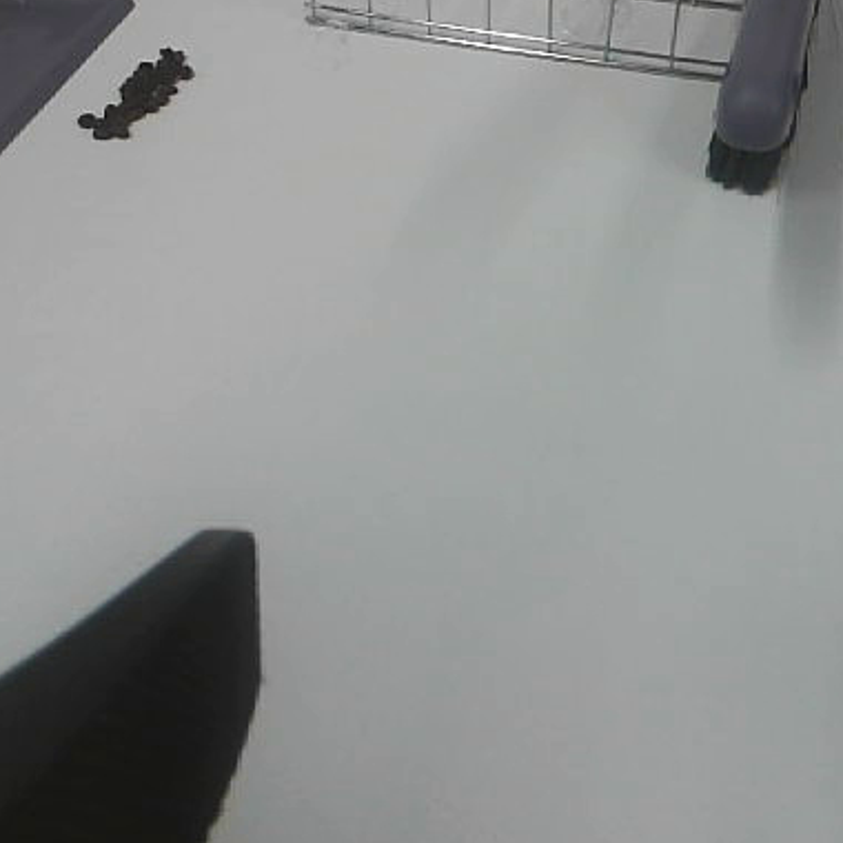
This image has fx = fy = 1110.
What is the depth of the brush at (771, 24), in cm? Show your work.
Actual size ≈ 3.2 cm
Opposite edges: (741, 18), (808, 33)
Size in pixels = √((808 − 741)² + (33 − 18)²) = 69 px
Distance from the camera = focal length × actual size ÷ size in pixels = 1110 × 3.2 ÷ 69 = 51.5 cm
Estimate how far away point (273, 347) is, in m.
0.476
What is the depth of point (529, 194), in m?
0.556
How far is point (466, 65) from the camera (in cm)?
63.4
